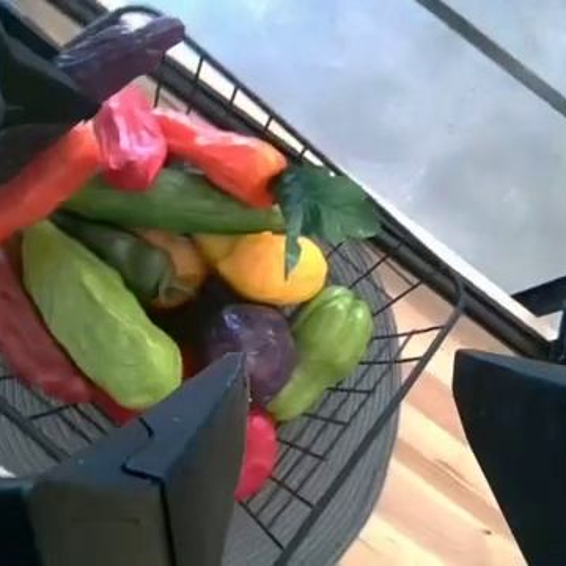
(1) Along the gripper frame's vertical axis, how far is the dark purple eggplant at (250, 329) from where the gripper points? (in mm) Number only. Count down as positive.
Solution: 79
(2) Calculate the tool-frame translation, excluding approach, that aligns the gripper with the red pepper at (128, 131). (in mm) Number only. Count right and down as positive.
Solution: [-115, -36]
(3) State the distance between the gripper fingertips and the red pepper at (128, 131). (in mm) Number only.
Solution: 244
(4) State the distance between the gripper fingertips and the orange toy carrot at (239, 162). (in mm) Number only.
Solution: 229
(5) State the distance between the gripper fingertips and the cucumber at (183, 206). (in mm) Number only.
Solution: 249
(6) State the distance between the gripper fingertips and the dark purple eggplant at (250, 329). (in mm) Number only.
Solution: 207
